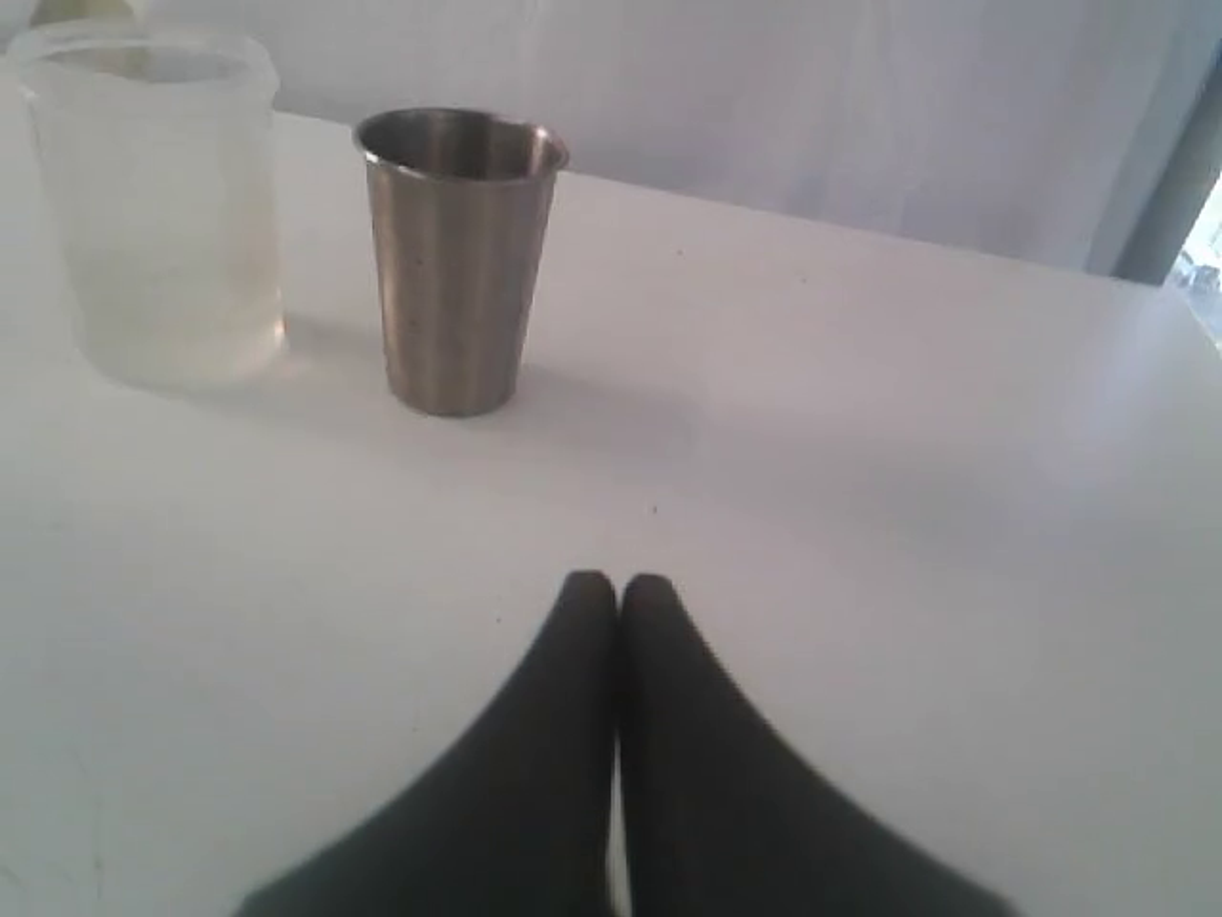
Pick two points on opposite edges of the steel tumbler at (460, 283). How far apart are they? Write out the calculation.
True size: about 14.0 cm
Edge pixels: (460, 109), (460, 417)
Size in the image = 417 - 109 = 308 px
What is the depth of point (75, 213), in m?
0.394
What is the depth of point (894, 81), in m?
0.698
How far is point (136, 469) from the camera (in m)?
0.395
